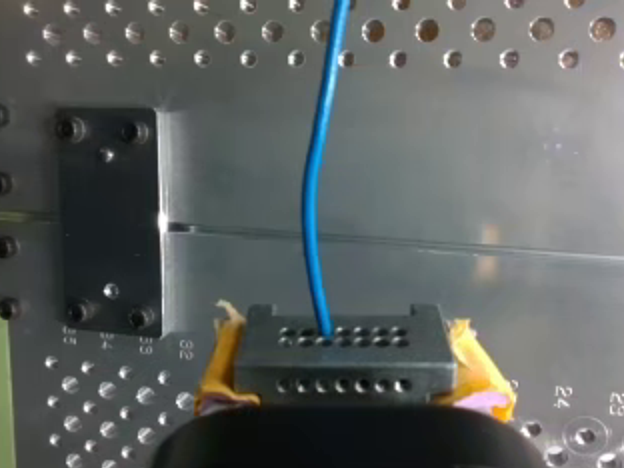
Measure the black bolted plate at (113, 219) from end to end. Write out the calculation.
Real size ≈ 9.8 cm
Edge pixels: (106, 109), (111, 331)
Size in the image = √((111 - 106)² + (331 - 109)²) = 222 px
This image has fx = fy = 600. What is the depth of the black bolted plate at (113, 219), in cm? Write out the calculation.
Depth = focal length × real size / size in the image = 600 × 9.8 / 222 = 26.5 cm
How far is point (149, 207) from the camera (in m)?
0.258
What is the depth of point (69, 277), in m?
0.276
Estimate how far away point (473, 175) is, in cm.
22.7
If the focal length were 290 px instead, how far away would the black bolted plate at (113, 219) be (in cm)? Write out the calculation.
Depth = focal length × real size / size in the image = 290 × 9.8 / 222 = 12.8 cm
